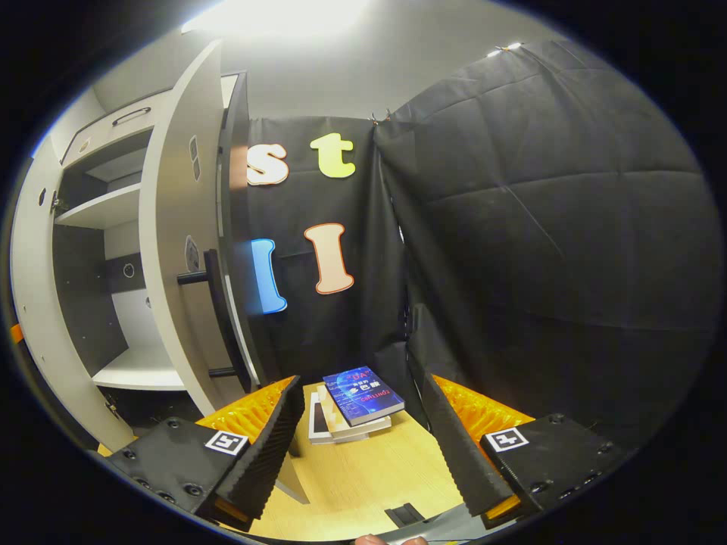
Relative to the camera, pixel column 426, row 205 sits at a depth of 81 cm.
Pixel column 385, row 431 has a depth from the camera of 54 cm.
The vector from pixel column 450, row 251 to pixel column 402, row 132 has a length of 61 cm.
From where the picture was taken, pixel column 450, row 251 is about 77 cm away.
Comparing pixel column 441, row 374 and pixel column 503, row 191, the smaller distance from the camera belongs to pixel column 503, row 191.
